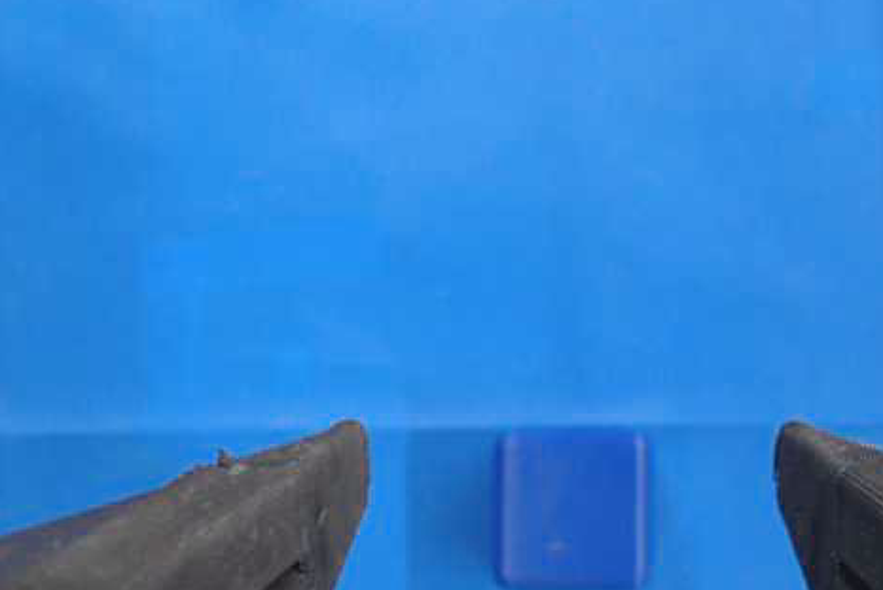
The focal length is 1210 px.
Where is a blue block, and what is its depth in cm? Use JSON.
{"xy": [569, 509], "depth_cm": 30.9}
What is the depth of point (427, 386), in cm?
35.6
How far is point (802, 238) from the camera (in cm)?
35.3
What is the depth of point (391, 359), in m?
0.36
